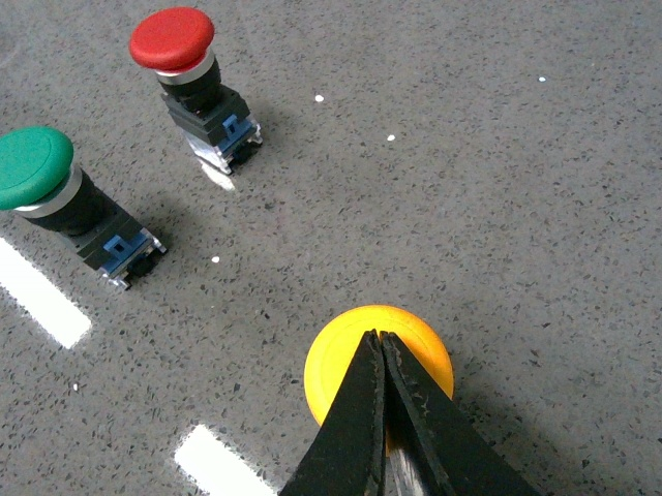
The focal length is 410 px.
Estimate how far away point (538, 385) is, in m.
0.173
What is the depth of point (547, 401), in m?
0.170
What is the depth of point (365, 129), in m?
0.253
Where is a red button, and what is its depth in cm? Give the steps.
Location: (171, 40)
Edge pixels: (130, 39), (211, 39)
Apparent size = 211 - 130 = 81 px
Real size ≈ 3.7 cm
Depth = focal length · real size / apparent size = 410 · 3.7 / 81 = 18.7 cm
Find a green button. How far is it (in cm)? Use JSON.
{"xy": [35, 154], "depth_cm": 15.5}
